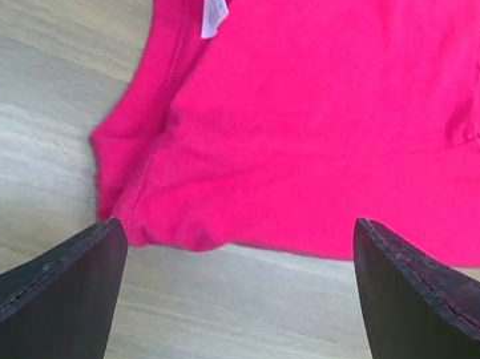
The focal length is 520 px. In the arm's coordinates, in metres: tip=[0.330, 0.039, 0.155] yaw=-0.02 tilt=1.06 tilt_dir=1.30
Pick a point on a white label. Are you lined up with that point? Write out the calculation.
White label: at (216, 11)
Spot straight below the gripper: (145, 231)
Gap right in the image: about 0.034 m
Gap up in the image: about 0.120 m
Image right, in the arm's axes = (cos(yaw), sin(yaw)) = (cos(-0.02), sin(-0.02)) = (1.000, -0.020)
Image up, in the arm's axes = (-sin(yaw), cos(yaw)) = (0.020, 1.000)
Move = gap right * image right + gap up * image up = 0.034 * (1.000, -0.020) + 0.120 * (0.020, 1.000) = (0.036, 0.119) m
New position = tip + move = (0.330, 0.039) + (0.036, 0.119) = (0.366, 0.158) m
Length of the move = sqrt(0.036^2 + 0.119^2) = 0.124 m
Lined up (within 0.02 m)? 0.124 >= 0.02, so no
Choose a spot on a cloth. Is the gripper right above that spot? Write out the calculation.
Cloth: at (412, 71)
Spot straight below the gripper: (145, 231)
Gap right in the image: about 0.177 m
Gap up in the image: about 0.107 m
Image right, in the arm's axes = (cos(yaw), sin(yaw)) = (cos(-0.02), sin(-0.02)) = (1.000, -0.020)
Image up, in the arm's axes = (-sin(yaw), cos(yaw)) = (0.020, 1.000)
Move = gap right * image right + gap up * image up = 0.177 * (1.000, -0.020) + 0.107 * (0.020, 1.000) = (0.179, 0.103) m
New position = tip + move = (0.330, 0.039) + (0.179, 0.103) = (0.509, 0.142) m
Length of the move = sqrt(0.179^2 + 0.103^2) = 0.207 m
Lined up (within 0.02 m)? 0.207 >= 0.02, so no
